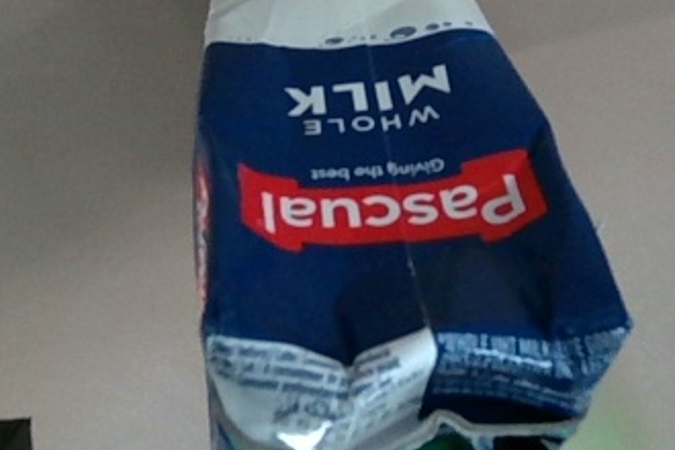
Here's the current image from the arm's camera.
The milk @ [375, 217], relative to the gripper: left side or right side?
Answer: Hmm, right.
